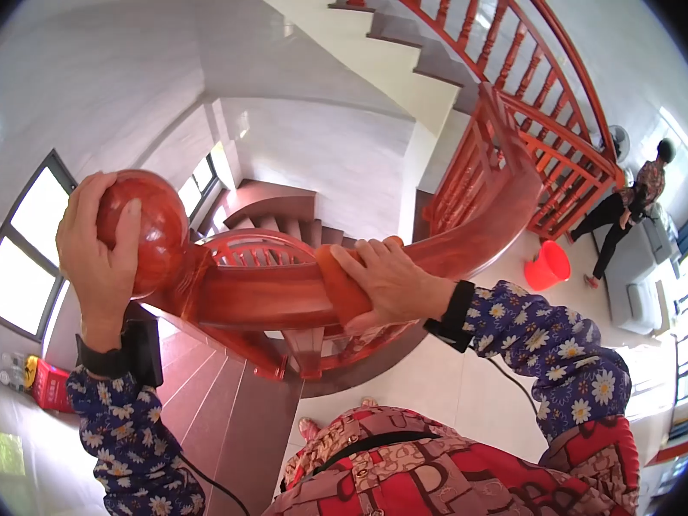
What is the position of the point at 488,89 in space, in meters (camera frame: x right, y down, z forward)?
(0.734, -0.847, 0.983)

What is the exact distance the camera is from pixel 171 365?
1.483 m

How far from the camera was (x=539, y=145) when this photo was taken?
4.028 feet

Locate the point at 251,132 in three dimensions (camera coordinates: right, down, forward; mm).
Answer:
(-1385, -1921, 3527)

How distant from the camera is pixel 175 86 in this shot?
1.869 metres

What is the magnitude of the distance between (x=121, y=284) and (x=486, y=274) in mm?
1746

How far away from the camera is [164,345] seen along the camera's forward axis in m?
1.677

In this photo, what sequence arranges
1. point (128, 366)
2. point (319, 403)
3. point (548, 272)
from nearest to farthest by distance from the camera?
point (128, 366) < point (319, 403) < point (548, 272)

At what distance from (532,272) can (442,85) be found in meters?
1.319

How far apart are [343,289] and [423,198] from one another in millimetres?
1586

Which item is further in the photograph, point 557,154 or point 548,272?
point 548,272

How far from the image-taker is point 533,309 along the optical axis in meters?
0.238

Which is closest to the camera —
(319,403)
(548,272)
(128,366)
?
(128,366)

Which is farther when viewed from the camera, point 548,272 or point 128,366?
point 548,272

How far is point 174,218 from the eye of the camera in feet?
0.713

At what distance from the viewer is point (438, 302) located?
11.61 inches

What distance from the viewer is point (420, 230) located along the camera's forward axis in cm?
160.3

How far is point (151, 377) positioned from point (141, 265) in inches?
4.39

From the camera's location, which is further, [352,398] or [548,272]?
[548,272]

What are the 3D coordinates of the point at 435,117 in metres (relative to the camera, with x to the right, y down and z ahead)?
(0.534, -0.813, 1.318)

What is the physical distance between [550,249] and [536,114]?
0.880 metres

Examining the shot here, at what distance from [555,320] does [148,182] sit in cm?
44.1

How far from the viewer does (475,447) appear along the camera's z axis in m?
0.172
